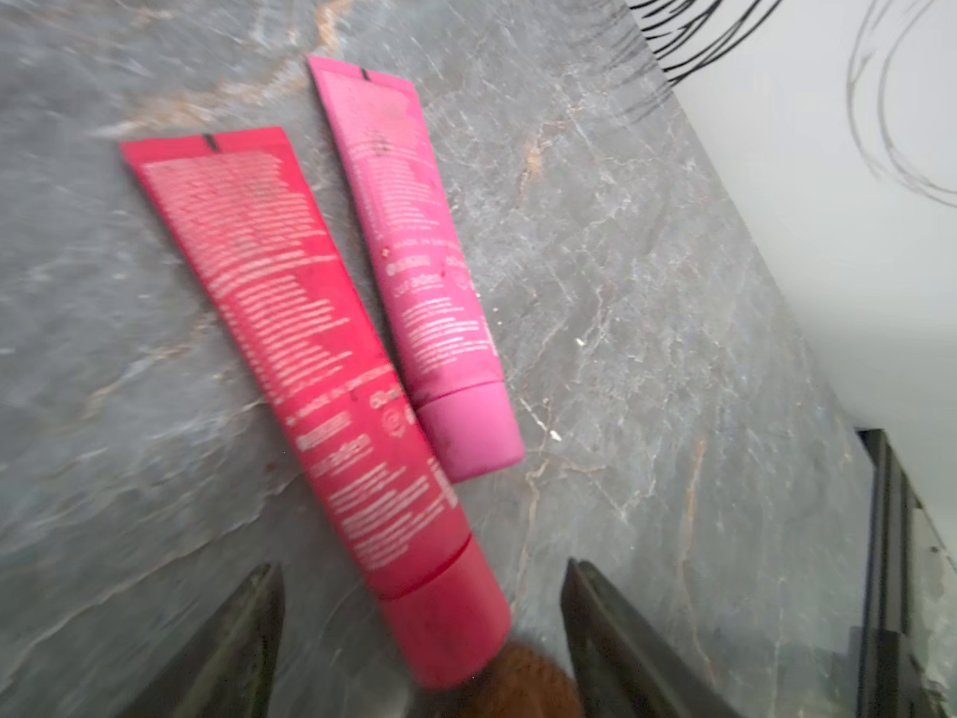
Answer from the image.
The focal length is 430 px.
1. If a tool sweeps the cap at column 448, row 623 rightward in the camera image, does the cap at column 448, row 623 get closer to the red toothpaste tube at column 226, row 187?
no
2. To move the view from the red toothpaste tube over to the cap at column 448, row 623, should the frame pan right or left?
right
